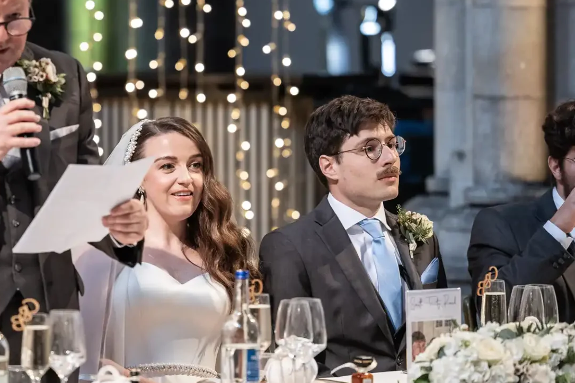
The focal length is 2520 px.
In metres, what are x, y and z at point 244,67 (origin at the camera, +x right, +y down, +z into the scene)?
(-0.32, -0.91, 18.42)

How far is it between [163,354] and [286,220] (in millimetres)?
7306

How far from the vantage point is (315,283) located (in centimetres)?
652

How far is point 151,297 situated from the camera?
257 inches

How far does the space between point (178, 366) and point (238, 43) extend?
944cm

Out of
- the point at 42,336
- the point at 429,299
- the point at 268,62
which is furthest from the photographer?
the point at 268,62

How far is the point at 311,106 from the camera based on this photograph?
46.4ft

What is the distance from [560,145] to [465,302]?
1.60m

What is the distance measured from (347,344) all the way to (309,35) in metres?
11.9

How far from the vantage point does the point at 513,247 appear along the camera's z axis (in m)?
7.17

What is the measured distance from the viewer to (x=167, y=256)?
669cm

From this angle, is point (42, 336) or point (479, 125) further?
point (479, 125)

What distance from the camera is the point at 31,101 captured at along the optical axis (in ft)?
16.6

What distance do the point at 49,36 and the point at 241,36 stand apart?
4.17m

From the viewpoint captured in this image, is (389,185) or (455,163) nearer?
(389,185)

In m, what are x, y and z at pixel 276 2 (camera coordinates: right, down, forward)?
(-0.08, -1.36, 18.12)

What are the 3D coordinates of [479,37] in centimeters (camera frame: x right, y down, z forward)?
(83, -66, 1089)

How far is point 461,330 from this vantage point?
210 inches

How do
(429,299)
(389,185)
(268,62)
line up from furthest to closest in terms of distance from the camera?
(268,62) > (389,185) > (429,299)

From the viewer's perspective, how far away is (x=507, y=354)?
5.09 meters

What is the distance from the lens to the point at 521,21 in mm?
10759

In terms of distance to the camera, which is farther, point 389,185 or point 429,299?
point 389,185

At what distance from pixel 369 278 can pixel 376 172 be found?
289mm
